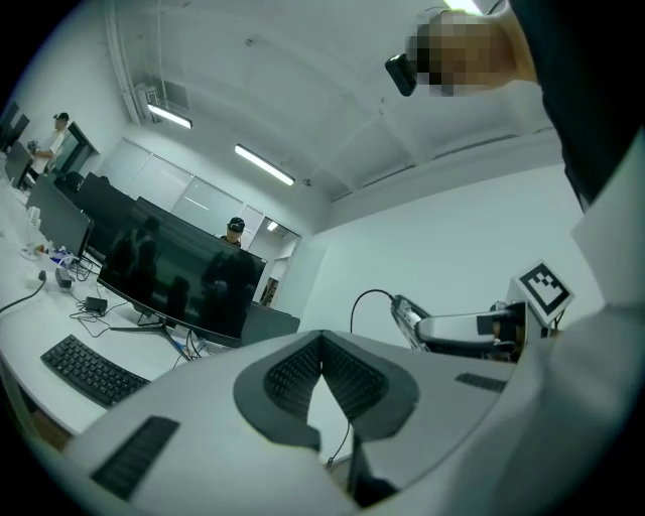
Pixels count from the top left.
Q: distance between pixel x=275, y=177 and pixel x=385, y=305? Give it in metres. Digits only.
3.31

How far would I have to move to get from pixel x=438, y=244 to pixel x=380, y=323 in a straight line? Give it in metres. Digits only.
0.88

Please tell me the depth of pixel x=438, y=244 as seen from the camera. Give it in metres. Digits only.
1.14

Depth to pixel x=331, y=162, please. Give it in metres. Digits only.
2.66

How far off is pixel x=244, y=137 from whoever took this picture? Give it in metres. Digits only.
2.54

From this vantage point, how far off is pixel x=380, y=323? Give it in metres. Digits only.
1.28

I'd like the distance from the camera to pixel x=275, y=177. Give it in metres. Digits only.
3.12

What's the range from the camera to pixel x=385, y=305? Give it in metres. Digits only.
1.33

